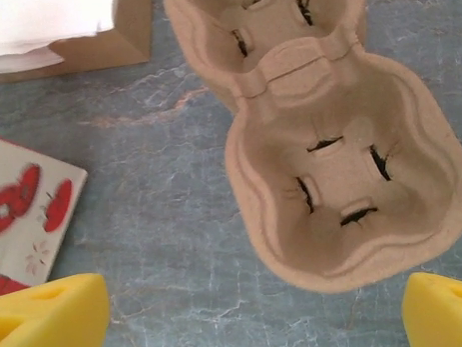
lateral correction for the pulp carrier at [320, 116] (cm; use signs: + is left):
-3.5
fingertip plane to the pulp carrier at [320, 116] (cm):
12.5
